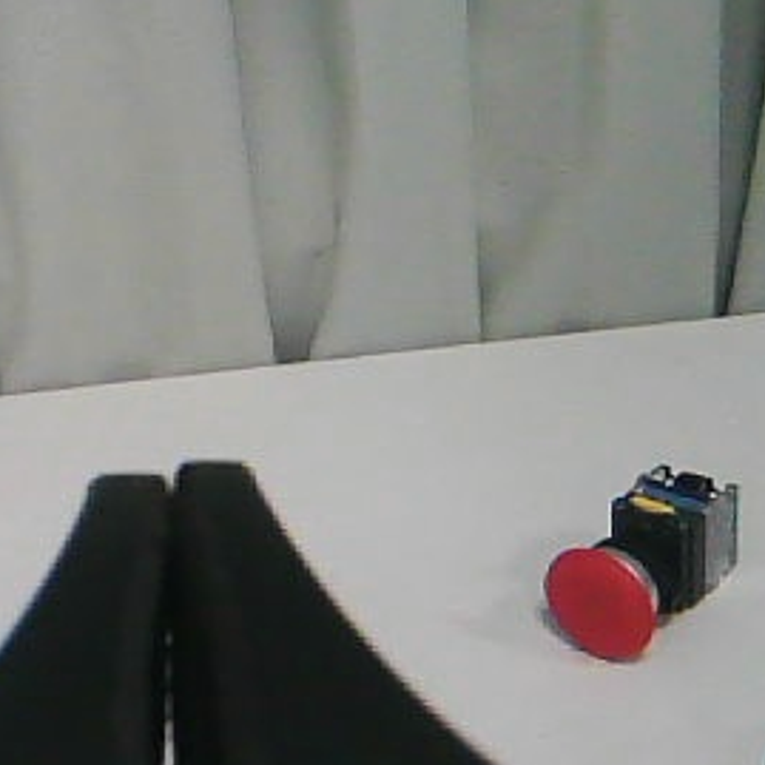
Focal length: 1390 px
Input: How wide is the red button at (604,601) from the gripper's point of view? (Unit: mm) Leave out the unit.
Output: 38
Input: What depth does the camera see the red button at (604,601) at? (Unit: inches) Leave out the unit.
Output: 18.7
